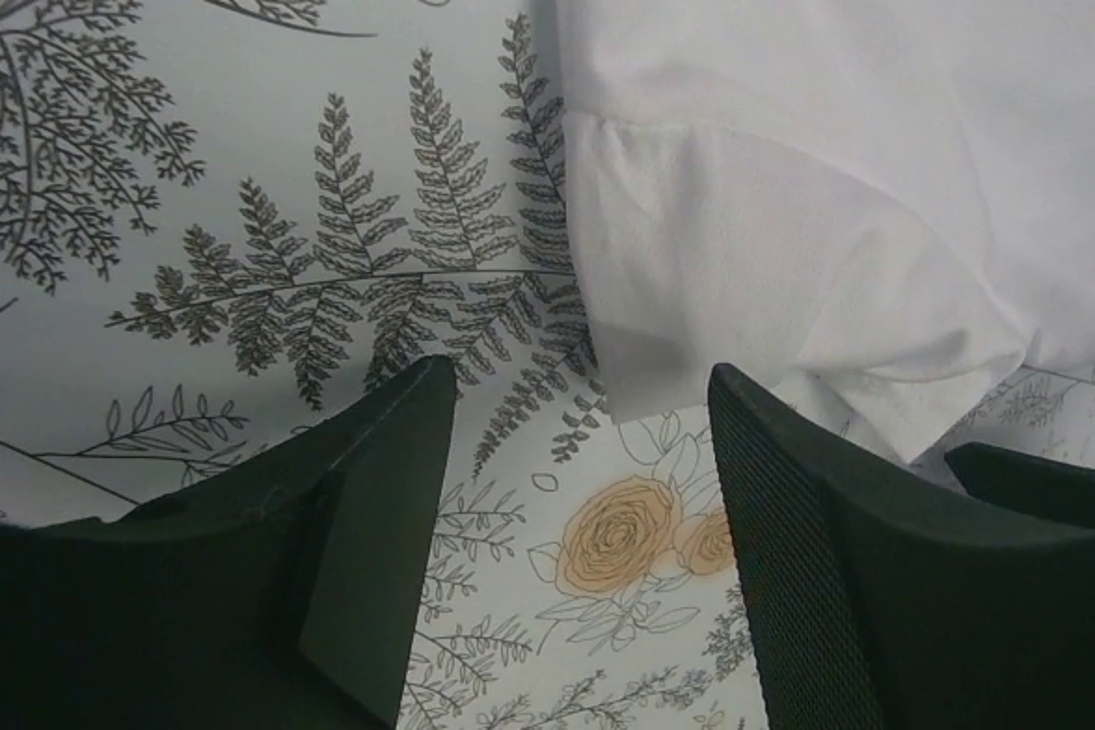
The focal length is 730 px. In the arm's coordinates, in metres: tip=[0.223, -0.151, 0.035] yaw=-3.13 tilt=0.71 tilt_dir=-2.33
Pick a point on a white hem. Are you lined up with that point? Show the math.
White hem: at (783, 283)
Where the gripper would land if it went straight down: (530, 340)
Offset right in the picture ≈ 0.048 m
Offset up in the picture ≈ 0.013 m
Picture right, in the arm's axes = (cos(yaw), sin(yaw)) = (cos(-3.13), sin(-3.13)) = (-1.000, -0.012)
Picture up, in the arm's axes = (-sin(yaw), cos(yaw)) = (0.012, -1.000)
Move = offset right · picture right + offset up · picture up = 0.048 · (-1.000, -0.012) + 0.013 · (0.012, -1.000) = (-0.048, -0.014) m
Target = tip + move = (0.223, -0.151) + (-0.048, -0.014) = (0.175, -0.165) m
Length of the move = √((-0.048)² + (-0.014)²) = 0.050 m
Lined up (within 0.02 m)? 0.050 ≥ 0.02, so no
